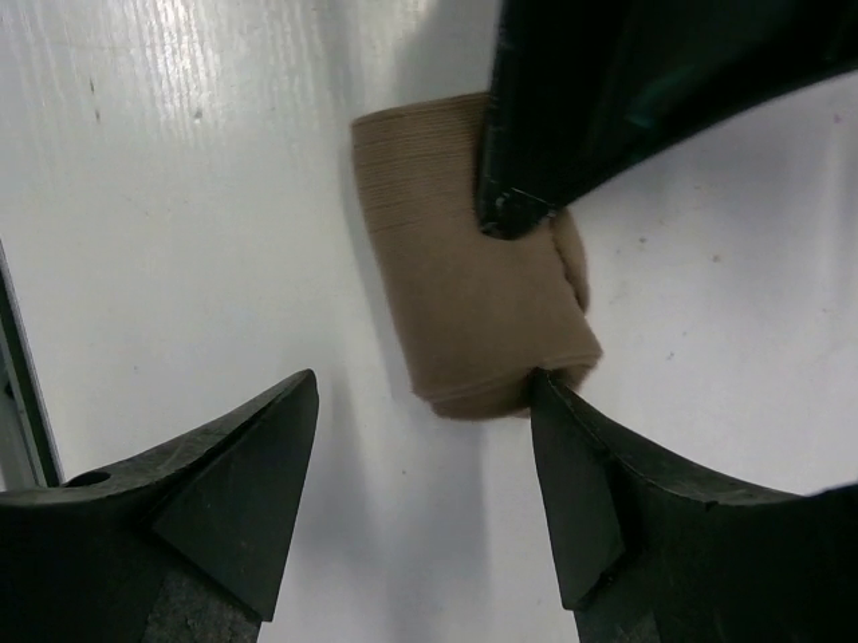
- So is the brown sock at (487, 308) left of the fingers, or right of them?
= right
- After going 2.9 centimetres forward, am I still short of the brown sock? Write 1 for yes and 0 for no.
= 0
